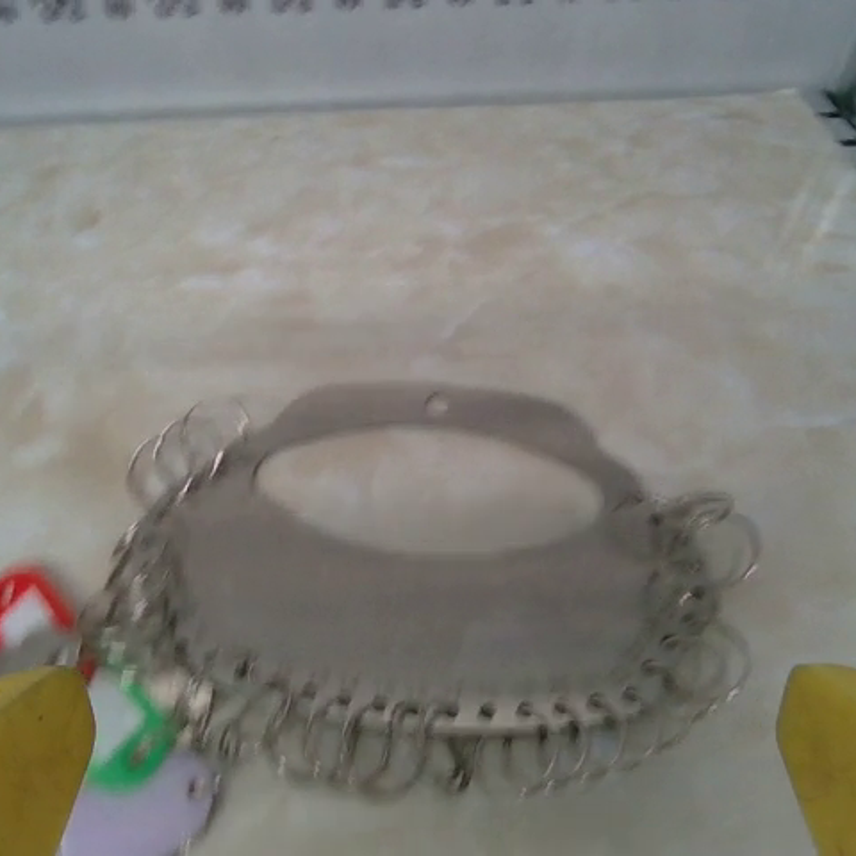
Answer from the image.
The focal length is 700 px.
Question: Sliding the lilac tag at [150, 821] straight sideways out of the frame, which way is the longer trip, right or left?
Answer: right

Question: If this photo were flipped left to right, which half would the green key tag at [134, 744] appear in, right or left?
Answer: right

